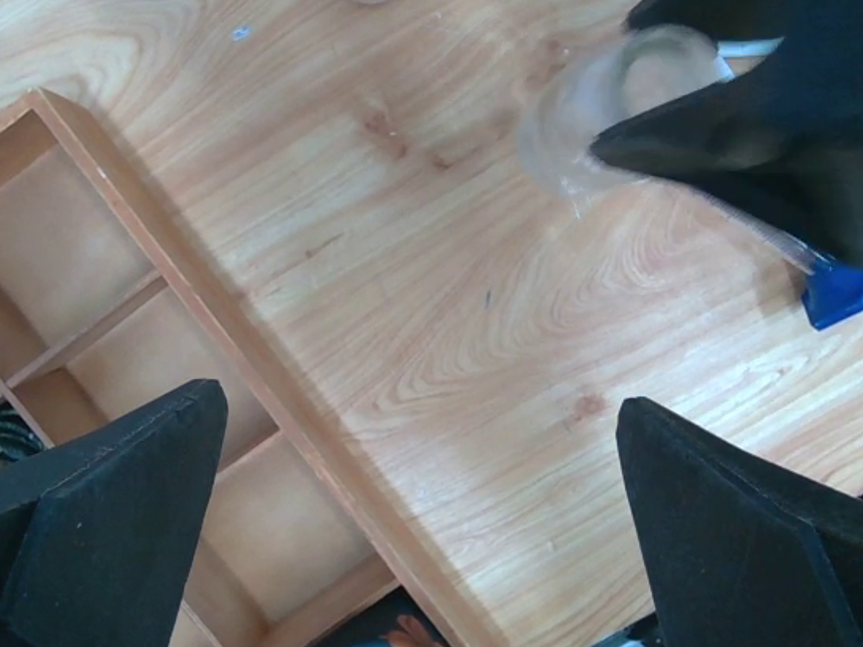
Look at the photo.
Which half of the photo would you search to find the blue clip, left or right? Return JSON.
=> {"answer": "right"}
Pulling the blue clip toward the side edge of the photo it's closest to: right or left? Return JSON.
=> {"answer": "right"}
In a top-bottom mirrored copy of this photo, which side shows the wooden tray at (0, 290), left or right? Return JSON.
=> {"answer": "left"}
